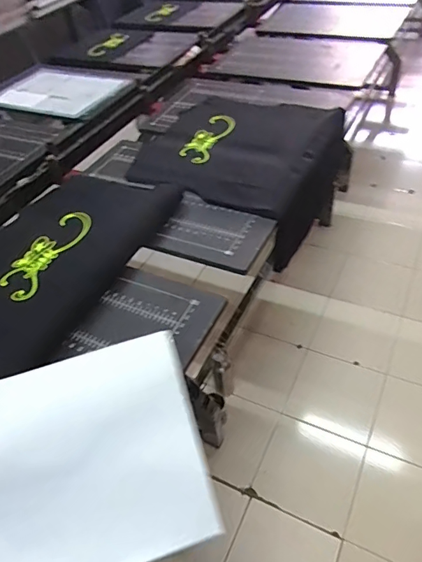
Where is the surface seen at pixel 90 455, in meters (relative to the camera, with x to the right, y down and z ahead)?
(-0.173, 0.251, 0.640)

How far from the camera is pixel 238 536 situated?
142.0 cm

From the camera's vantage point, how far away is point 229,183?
1.191 m

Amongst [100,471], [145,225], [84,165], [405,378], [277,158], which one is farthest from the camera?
[405,378]

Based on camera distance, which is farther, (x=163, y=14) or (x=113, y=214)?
(x=163, y=14)

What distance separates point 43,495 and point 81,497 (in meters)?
0.052

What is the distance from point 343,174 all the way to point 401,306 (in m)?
0.951

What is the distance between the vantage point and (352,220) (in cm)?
252.0

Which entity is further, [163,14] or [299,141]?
[163,14]

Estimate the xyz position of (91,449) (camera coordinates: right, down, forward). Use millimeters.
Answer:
(-173, 244, 644)

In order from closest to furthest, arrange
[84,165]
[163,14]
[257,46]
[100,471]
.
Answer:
[100,471] → [84,165] → [257,46] → [163,14]

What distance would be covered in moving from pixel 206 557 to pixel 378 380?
88.1 centimetres

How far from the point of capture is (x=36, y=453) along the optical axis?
630mm

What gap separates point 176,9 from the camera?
2525mm

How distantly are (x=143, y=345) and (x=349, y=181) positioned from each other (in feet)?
7.859

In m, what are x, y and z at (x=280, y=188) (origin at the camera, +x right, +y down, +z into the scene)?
(0.180, -0.239, 1.144)

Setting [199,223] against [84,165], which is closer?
[199,223]

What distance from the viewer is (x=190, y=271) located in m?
2.321

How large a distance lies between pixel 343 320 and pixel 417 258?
0.690 meters

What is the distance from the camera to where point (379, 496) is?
1.449 metres

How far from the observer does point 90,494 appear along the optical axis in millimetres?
614

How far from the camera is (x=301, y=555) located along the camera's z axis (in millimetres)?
1359

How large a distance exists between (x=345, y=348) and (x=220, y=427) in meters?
0.658
